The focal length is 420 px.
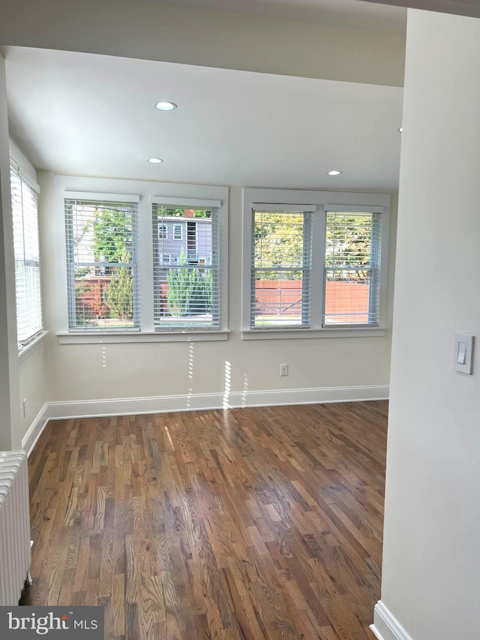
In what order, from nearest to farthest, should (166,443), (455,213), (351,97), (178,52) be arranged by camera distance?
1. (455,213)
2. (178,52)
3. (351,97)
4. (166,443)

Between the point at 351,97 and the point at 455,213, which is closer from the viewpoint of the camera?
the point at 455,213

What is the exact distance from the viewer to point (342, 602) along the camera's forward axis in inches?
71.6

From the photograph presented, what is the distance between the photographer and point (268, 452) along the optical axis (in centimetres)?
339

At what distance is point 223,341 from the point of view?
4480mm

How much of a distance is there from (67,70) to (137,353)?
277cm

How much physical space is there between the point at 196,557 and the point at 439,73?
7.56 ft

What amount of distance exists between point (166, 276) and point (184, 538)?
267 cm

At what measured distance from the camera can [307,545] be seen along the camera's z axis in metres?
2.21

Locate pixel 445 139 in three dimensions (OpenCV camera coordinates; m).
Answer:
(0.66, -0.57, 1.33)

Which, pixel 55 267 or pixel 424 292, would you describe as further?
pixel 55 267

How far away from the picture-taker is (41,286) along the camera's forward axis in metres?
3.99

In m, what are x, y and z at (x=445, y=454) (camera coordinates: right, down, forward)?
(0.66, 0.43, 1.34)

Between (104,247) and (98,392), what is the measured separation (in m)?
1.46

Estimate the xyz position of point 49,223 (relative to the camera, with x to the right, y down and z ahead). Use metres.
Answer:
(-1.81, -0.91, 3.96)

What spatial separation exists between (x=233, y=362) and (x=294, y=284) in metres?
1.09

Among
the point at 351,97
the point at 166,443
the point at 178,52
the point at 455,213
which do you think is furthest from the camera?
the point at 166,443

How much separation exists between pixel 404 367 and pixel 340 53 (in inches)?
64.9

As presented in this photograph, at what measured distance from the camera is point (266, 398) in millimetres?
4621

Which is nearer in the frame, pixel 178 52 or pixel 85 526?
pixel 178 52

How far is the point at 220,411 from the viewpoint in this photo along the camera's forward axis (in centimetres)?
443

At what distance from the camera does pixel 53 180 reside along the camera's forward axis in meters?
3.95

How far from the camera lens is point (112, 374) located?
4.23m
